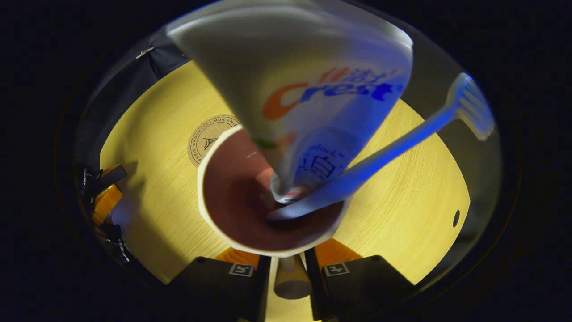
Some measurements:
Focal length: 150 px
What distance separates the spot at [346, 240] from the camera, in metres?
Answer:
0.135 m.
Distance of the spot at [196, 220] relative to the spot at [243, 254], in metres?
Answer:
0.102 m.
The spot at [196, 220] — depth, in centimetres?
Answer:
14.5 cm.
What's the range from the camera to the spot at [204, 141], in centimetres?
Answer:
18.0 cm.
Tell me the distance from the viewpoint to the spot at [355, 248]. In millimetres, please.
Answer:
131 mm.
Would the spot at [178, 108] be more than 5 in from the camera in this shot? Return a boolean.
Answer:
True
